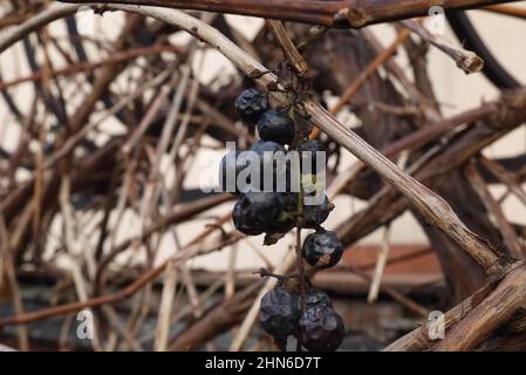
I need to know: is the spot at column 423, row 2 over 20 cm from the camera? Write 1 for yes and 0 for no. 1
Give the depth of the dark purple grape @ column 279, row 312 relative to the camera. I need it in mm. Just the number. 394
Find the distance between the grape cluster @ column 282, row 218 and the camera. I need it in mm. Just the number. 390
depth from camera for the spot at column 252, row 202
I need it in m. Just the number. 0.385
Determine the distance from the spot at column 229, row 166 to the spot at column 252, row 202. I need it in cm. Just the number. 1.5
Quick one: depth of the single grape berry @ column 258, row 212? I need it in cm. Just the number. 38.5
